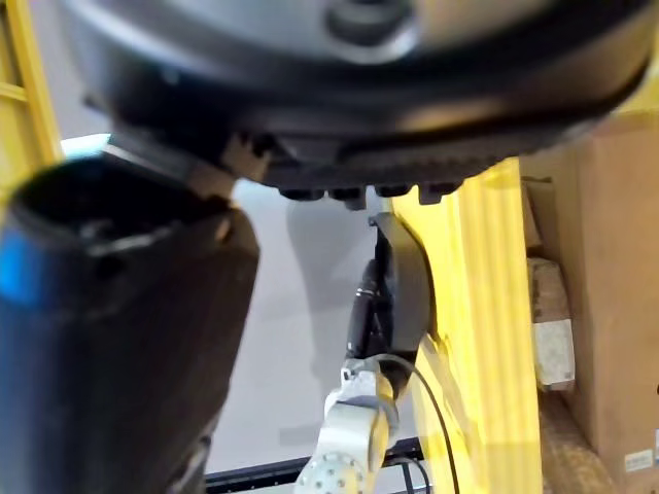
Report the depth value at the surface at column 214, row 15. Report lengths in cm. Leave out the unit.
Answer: 4.2
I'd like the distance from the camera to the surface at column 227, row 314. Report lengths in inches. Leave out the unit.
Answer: 2.2
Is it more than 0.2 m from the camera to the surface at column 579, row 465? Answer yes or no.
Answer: Yes.
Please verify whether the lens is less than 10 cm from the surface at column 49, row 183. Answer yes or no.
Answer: Yes.
